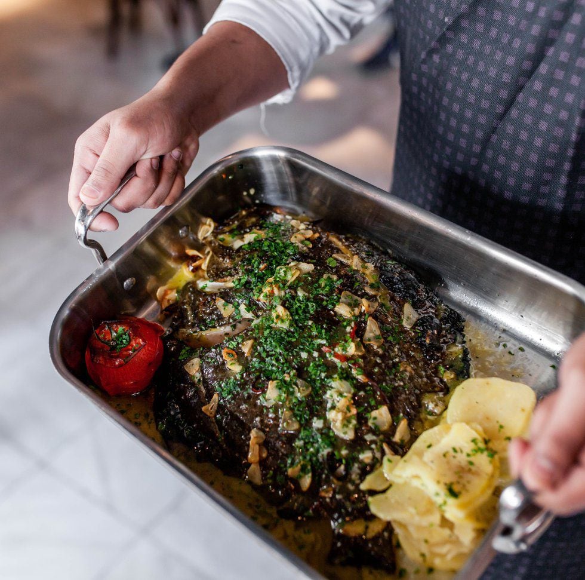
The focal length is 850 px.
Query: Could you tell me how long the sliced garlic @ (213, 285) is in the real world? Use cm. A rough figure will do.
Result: It's about 3 centimetres long.
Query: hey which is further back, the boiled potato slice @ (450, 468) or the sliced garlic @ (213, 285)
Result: The sliced garlic is farther.
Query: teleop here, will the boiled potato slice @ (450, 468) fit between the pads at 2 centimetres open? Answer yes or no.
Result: No
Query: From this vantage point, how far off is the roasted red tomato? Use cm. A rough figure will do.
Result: Maybe 59 centimetres.
